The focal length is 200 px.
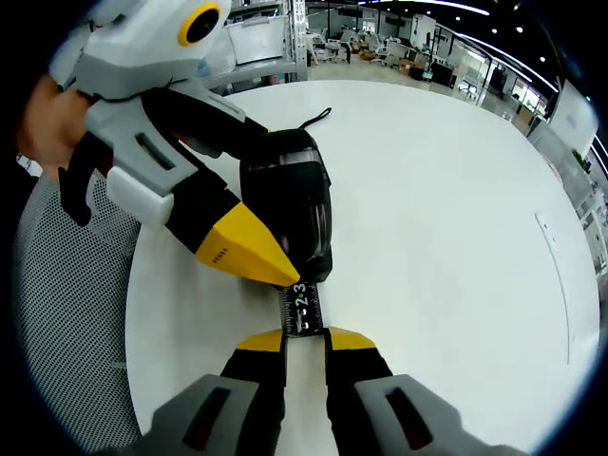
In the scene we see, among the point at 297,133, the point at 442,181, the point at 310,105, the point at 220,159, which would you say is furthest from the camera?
the point at 310,105

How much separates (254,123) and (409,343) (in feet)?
0.66

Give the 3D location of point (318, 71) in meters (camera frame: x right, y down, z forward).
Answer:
(0.208, -2.803, 2.594)

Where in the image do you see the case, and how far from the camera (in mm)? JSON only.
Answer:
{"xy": [290, 203], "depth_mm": 91}

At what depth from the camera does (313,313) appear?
0.384 ft

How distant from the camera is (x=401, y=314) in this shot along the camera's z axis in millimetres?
127

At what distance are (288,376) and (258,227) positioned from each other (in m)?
0.10

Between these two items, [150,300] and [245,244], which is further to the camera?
[150,300]

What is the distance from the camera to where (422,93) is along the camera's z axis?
361 millimetres

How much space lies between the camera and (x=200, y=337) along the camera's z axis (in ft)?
0.41

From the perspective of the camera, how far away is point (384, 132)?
24.1cm

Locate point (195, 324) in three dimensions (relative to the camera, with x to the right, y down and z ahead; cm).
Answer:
(-8.7, 6.9, 12.9)

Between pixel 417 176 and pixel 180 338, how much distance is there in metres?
0.28

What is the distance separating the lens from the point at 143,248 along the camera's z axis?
0.542ft

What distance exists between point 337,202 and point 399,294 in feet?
0.31

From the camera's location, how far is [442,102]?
13.51 inches

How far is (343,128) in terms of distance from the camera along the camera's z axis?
0.24 meters
